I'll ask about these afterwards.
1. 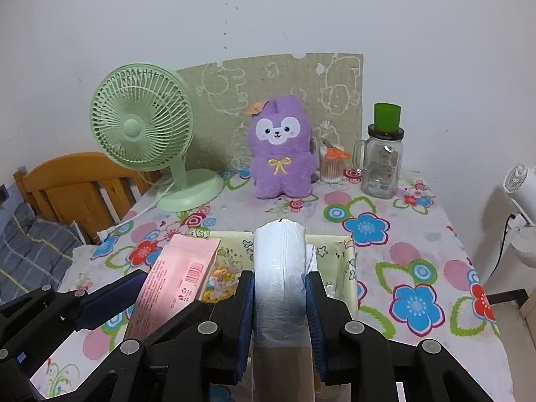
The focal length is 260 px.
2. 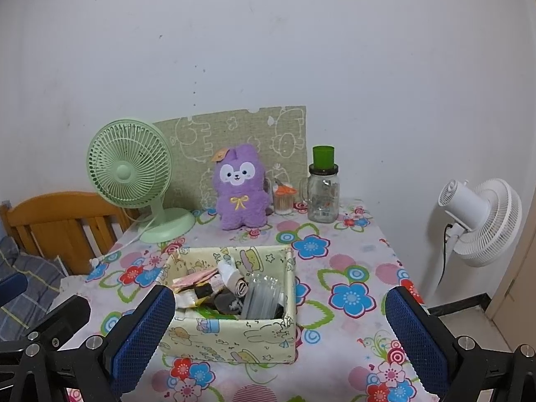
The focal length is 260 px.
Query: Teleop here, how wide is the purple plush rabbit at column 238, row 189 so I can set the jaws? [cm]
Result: 12.4
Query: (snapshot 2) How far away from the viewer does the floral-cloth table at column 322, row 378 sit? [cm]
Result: 28.0
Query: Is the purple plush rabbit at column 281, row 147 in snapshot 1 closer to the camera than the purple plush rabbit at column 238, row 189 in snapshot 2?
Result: Yes
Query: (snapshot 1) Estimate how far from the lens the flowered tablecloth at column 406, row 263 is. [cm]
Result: 35.0
